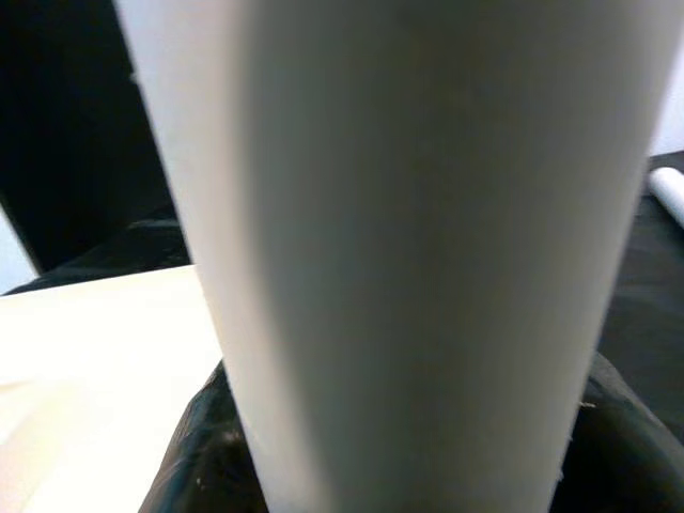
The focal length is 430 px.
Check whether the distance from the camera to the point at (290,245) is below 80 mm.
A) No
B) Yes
B) Yes

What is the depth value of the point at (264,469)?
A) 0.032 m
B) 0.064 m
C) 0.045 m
B) 0.064 m

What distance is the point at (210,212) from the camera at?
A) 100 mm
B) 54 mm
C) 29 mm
B) 54 mm

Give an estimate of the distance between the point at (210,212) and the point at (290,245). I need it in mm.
13 mm

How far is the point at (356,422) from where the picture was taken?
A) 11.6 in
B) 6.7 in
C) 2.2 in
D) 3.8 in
C) 2.2 in

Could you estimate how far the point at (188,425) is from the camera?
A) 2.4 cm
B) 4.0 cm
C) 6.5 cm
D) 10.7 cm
C) 6.5 cm

